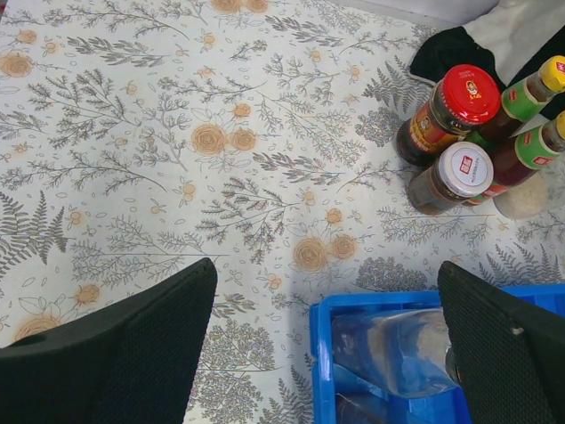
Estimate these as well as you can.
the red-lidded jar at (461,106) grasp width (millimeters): 55
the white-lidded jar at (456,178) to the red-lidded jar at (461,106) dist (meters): 0.074
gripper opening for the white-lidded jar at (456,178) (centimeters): 5.6
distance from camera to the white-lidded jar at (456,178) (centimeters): 40.7
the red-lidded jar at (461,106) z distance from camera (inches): 15.0
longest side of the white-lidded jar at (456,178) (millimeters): 105
